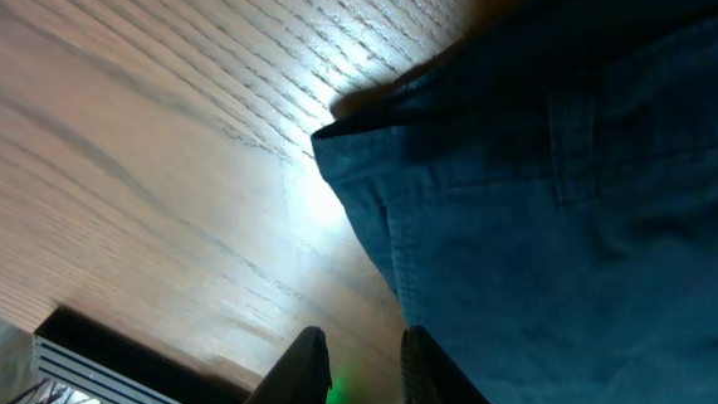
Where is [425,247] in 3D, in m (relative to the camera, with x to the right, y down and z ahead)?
(0.026, 0.018, 0.161)

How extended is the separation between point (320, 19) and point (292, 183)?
64 mm

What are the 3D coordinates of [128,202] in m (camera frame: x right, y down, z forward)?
(-0.108, 0.000, 0.191)

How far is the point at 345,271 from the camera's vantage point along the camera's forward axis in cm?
18.9

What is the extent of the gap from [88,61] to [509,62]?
0.15 m

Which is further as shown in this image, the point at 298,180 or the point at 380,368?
the point at 380,368

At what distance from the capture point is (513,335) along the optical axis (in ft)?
0.59

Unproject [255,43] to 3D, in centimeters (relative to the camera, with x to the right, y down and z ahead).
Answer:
(-3.4, -5.2, 13.3)

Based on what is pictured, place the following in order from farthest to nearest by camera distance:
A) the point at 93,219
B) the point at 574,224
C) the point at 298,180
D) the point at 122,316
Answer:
1. the point at 122,316
2. the point at 93,219
3. the point at 298,180
4. the point at 574,224

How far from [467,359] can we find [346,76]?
0.14 meters

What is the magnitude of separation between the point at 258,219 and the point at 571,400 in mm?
175

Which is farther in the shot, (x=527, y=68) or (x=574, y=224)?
(x=574, y=224)

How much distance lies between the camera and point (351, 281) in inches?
7.56

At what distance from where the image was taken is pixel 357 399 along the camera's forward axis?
0.26m

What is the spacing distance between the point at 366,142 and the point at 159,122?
84 mm

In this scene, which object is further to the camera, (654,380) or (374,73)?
(654,380)

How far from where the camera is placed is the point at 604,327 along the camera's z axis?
0.17 metres

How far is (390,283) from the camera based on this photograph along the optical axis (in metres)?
0.18

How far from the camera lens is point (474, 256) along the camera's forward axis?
0.16 m

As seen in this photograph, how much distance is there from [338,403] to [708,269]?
213 millimetres

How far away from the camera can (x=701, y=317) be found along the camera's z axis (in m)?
0.15

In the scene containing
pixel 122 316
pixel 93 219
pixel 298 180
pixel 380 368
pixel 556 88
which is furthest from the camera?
pixel 122 316

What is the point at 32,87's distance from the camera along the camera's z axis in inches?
6.41
